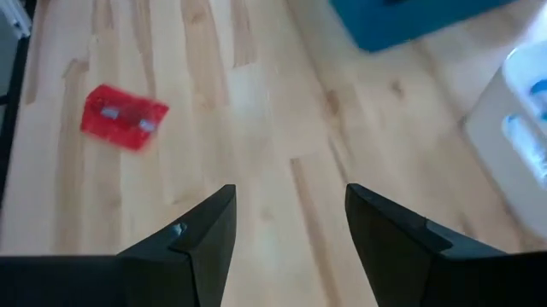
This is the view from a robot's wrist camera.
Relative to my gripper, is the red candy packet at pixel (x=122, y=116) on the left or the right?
left
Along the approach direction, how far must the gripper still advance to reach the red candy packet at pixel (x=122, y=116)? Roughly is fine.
roughly 21 centimetres
